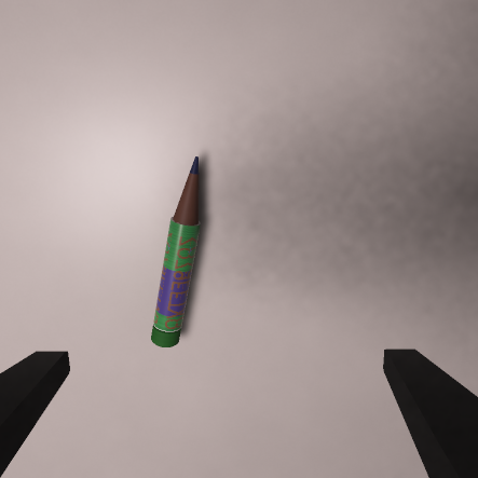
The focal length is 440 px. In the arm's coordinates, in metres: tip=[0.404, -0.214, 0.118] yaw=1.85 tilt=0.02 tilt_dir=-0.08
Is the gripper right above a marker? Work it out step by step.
Marker: pixel (177, 264)
Going straight down, the gripper lands at: (242, 250)
Error right in the picture ≈ -0.030 m
Error up in the picture ≈ -0.002 m
Picture right, in the arm's axes = (cos(yaw), sin(yaw)) = (cos(1.85), sin(1.85)) = (-0.276, 0.961)
Picture up, in the arm's axes = (-sin(yaw), cos(yaw)) = (-0.961, -0.276)
Move = error right · picture right + error up · picture up = -0.030 · (-0.276, 0.961) + (-0.002) · (-0.961, -0.276) = (0.010, -0.028) m
New position = tip + move = (0.404, -0.214) + (0.010, -0.028) = (0.414, -0.242) m
Distance to move = √(0.010² + (-0.028)²) = 0.030 m
Lined up (within 0.02 m)? 0.030 ≥ 0.02, so no
